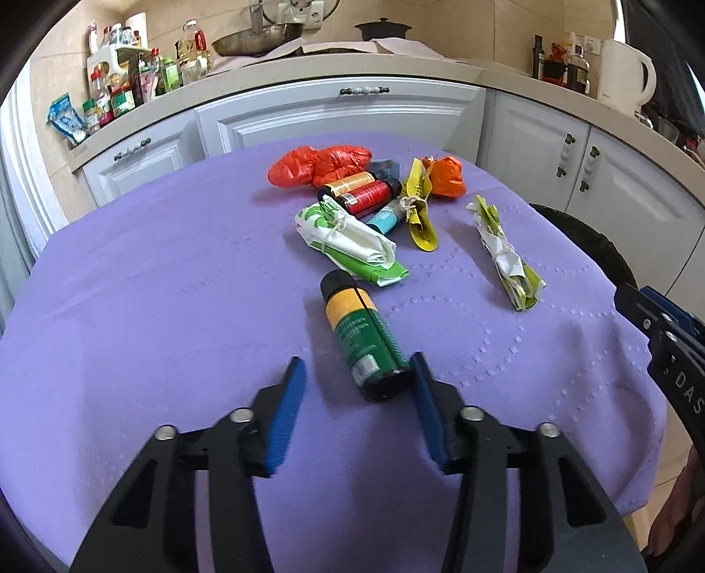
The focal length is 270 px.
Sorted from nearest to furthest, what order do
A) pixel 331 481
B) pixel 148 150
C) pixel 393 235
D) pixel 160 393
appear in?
pixel 331 481
pixel 160 393
pixel 393 235
pixel 148 150

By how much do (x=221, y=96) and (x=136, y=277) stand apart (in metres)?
0.53

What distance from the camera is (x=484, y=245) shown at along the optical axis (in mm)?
177

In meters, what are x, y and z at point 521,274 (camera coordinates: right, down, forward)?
(0.099, -0.013, 0.139)

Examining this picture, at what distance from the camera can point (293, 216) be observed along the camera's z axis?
22.0 centimetres

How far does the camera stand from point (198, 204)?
25.9cm

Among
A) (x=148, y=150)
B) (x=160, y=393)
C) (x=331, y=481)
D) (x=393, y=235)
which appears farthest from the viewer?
(x=148, y=150)

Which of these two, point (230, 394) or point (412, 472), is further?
point (230, 394)

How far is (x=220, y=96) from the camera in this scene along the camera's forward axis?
0.44 meters

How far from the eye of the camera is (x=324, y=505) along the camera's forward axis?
82mm

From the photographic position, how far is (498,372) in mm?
118

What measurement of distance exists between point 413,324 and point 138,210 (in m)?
0.40

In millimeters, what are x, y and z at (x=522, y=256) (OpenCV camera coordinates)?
(126, -30, 176)

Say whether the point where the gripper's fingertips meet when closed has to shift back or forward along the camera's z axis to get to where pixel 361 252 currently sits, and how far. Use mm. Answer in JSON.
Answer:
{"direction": "forward", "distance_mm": 20}

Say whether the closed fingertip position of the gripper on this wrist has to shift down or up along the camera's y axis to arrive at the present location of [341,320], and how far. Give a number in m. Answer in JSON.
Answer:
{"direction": "up", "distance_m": 0.024}

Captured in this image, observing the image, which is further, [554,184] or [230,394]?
[554,184]

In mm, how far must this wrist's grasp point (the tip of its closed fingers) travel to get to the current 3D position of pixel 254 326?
61

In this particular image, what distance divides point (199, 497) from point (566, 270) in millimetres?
267

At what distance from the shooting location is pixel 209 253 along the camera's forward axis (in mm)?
192

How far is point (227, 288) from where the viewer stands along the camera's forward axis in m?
0.16

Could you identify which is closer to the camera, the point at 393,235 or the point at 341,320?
the point at 341,320

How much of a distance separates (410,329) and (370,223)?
0.258ft

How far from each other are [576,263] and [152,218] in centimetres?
44.8

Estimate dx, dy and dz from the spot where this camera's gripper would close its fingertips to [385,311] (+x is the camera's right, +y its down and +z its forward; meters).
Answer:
(0.016, -0.026, 0.016)

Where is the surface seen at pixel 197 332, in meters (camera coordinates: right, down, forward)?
(-0.095, 0.022, 0.141)

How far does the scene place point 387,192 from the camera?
8.52 inches

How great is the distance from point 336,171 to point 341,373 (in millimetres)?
189
